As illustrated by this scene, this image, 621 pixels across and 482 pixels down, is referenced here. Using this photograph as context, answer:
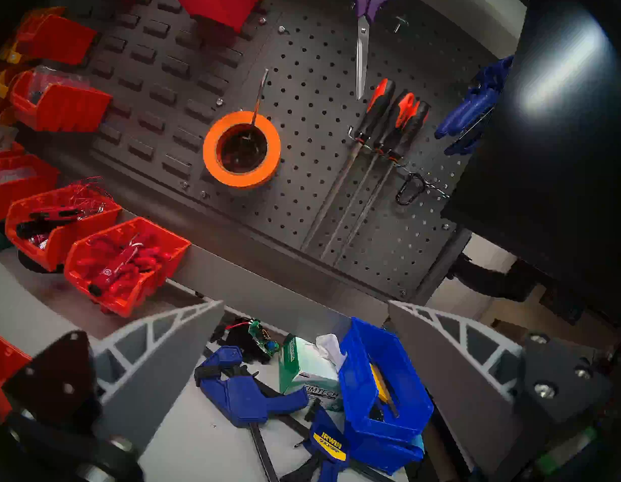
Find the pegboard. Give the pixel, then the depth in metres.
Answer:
(320,158), 0.409 metres

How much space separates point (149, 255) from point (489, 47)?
803mm

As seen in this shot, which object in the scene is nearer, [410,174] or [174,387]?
[174,387]

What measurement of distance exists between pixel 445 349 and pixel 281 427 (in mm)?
387

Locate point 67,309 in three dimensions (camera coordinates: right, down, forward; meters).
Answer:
(-0.389, 0.111, 0.319)

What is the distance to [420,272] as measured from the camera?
0.47 m

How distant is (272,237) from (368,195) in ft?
0.61

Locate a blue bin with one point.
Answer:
(379, 385)

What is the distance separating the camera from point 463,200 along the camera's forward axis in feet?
0.82

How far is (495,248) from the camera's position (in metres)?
0.53

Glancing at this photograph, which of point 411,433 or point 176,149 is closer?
point 411,433

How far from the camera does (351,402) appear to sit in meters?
0.34

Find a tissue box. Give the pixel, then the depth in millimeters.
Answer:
(306,371), 392 millimeters

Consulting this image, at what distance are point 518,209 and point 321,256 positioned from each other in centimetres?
30.6

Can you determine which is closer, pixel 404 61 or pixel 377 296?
pixel 404 61

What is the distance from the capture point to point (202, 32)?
0.34m

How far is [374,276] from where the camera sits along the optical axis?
471 millimetres

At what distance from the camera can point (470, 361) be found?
6.2 centimetres

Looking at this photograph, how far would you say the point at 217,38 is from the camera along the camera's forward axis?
0.35 metres

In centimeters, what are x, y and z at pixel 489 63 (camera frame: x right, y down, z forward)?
(33.3, -32.8, 37.2)
